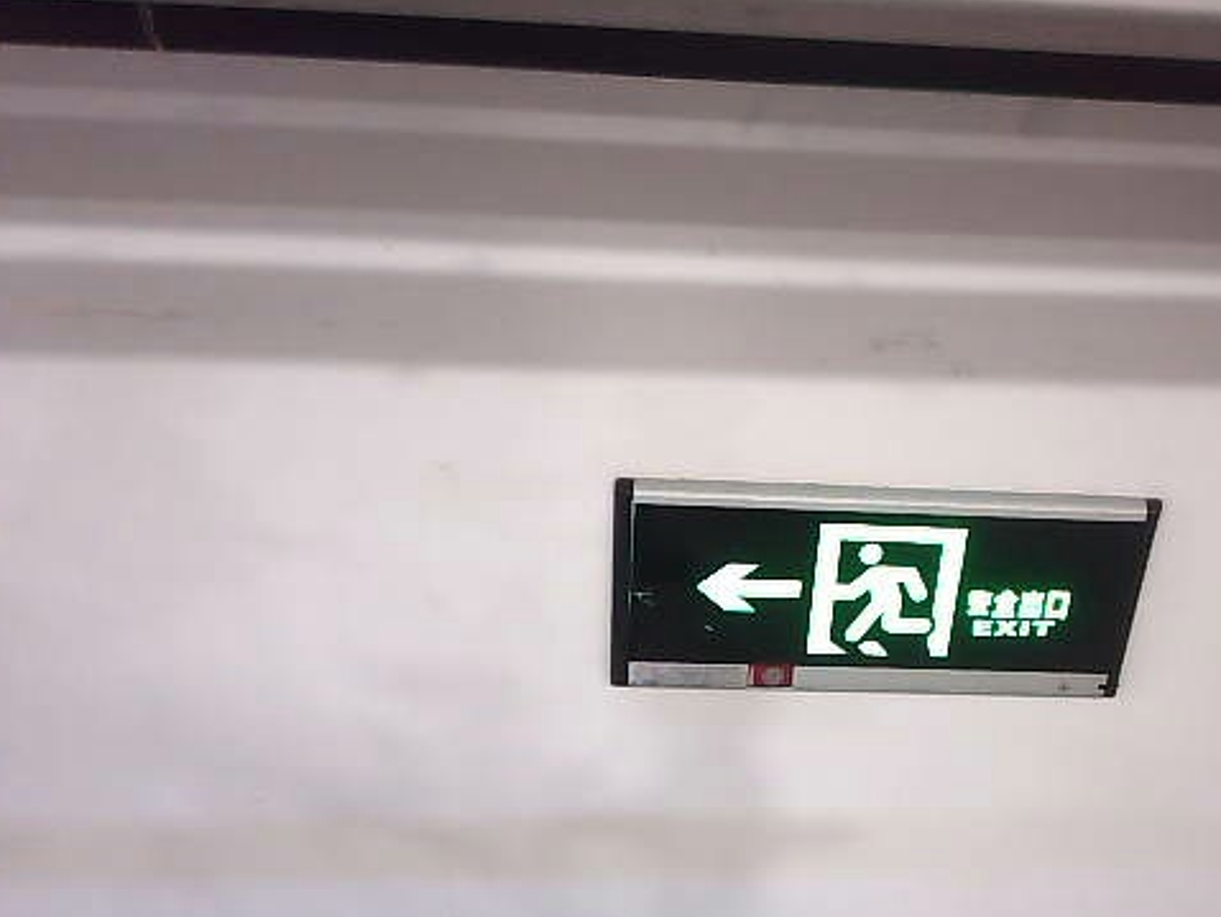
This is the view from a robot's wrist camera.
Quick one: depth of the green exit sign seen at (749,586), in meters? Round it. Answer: 0.81m
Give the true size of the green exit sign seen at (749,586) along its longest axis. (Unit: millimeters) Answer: 372mm
